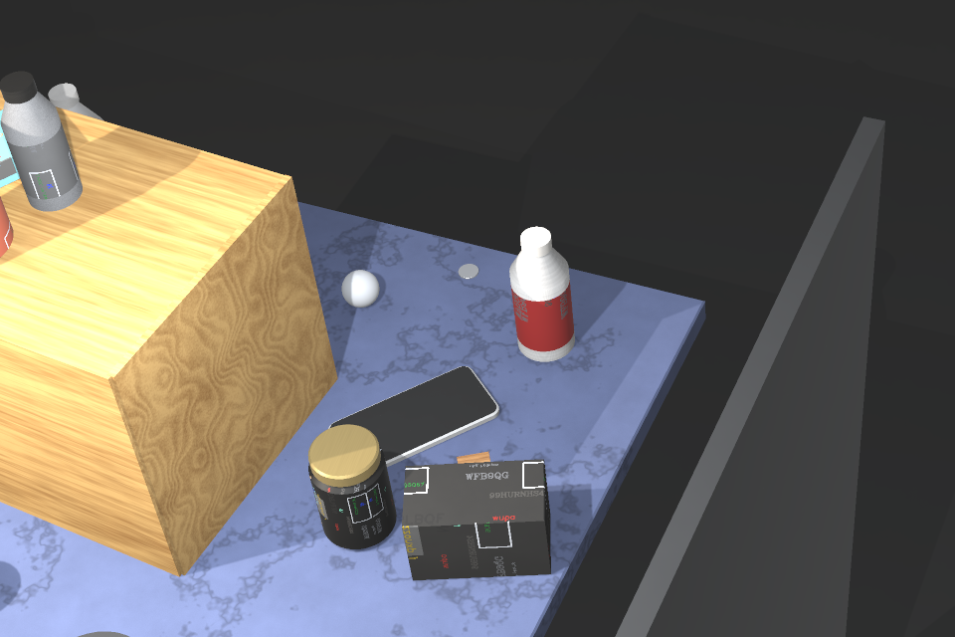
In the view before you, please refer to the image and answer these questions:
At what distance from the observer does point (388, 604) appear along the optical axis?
1.630m

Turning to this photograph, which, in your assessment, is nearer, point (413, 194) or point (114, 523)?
point (114, 523)

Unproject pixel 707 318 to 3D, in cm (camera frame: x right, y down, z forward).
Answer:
(36.1, -0.1, 281.5)

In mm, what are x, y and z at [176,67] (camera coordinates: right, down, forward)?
(-573, -478, 3422)

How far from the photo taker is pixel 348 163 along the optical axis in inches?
124.76

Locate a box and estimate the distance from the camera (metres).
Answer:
[477,520], 1.587 metres

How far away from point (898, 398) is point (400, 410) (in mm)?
1121

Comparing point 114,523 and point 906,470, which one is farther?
point 906,470

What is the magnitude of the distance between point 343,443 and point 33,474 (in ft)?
0.987

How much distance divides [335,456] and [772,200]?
5.047 ft

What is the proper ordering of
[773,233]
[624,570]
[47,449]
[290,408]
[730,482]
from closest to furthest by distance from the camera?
[730,482] → [47,449] → [290,408] → [624,570] → [773,233]

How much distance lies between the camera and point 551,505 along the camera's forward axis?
169.2 cm

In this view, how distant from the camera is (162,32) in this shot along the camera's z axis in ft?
11.508

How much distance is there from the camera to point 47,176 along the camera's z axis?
63.58 inches

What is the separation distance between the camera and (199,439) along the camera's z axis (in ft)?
5.350

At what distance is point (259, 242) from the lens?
1625mm

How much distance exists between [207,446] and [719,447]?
51.5 cm

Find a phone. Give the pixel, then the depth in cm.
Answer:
(427, 414), 177.8 cm

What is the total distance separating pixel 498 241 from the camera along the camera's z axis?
298.8 cm
